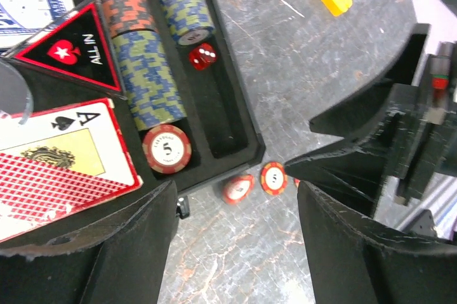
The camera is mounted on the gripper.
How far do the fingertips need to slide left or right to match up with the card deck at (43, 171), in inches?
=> 4.5 inches left
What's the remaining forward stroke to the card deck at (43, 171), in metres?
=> 0.014 metres
